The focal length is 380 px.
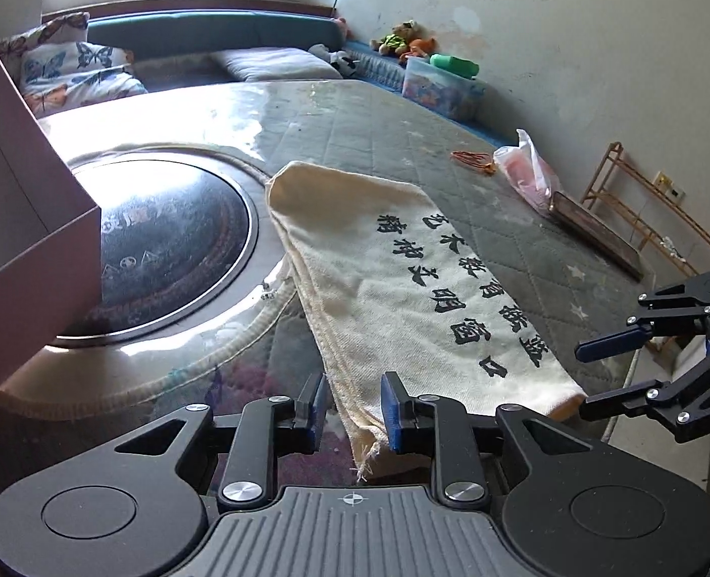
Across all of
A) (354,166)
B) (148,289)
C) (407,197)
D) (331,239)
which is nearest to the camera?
(148,289)

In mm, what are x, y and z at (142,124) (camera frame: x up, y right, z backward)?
(211, -273, -397)

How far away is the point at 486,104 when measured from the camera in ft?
6.456

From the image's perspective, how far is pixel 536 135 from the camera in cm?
183.2

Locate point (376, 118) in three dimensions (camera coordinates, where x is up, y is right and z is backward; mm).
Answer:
(277, 36, -573)

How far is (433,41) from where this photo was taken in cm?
200.0

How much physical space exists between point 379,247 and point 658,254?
201.7cm

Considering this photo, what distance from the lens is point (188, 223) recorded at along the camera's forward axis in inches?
11.08

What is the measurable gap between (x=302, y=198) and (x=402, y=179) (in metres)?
0.175

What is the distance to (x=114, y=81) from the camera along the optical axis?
1.195 meters

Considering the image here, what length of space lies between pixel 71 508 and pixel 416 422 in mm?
91

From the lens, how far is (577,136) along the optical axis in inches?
65.56

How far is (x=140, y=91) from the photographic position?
1.253m

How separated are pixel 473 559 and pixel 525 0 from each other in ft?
7.886

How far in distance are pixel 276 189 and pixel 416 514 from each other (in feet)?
0.812

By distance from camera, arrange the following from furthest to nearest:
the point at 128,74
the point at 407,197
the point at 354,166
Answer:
the point at 128,74 → the point at 354,166 → the point at 407,197

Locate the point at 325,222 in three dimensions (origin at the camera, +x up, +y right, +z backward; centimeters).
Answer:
(4.9, -2.2, -27.4)

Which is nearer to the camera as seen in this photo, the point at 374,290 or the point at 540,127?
the point at 374,290

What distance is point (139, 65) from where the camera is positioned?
4.852 feet

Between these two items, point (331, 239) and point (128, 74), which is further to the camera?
point (128, 74)

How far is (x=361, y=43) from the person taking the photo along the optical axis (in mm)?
2330

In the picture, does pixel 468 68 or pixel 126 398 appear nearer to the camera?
pixel 126 398

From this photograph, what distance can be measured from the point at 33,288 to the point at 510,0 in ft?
7.926
